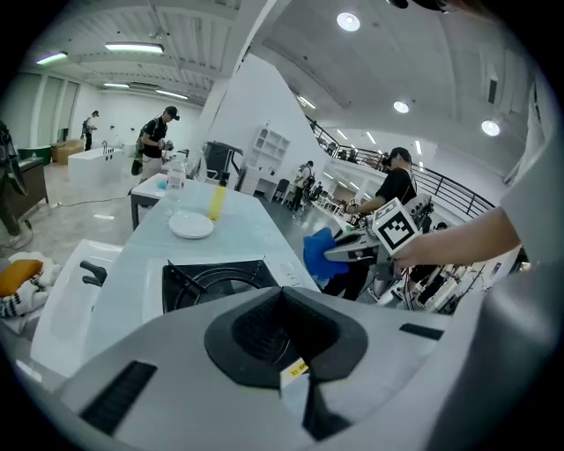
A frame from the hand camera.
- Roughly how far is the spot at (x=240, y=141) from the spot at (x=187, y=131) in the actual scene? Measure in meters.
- Close to 2.665 m.
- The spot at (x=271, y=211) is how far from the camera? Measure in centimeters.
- 330.5 cm from the camera.
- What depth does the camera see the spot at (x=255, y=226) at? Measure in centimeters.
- It's about 64.4 cm away.
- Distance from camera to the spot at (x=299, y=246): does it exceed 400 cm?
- no
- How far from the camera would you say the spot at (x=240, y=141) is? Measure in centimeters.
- Maybe 305.3 cm.
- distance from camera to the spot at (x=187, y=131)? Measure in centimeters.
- About 365.4 cm from the camera.
